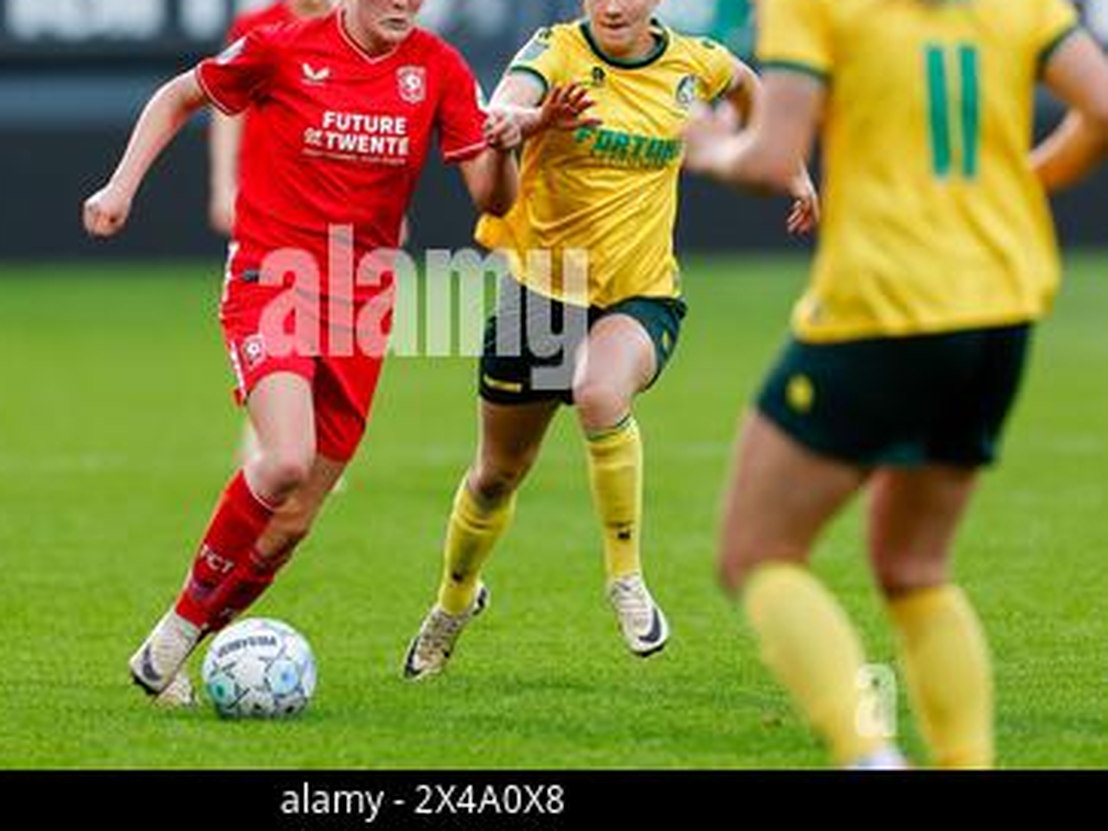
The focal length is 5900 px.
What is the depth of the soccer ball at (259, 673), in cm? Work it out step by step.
Opposite edges: (200, 669), (318, 669)
True span ≈ 30.2 cm
Span in pixels = 318 - 200 = 118 px
Depth = focal length · true span / span in pixels = 5900 · 30.2 / 118 = 1510.0 cm
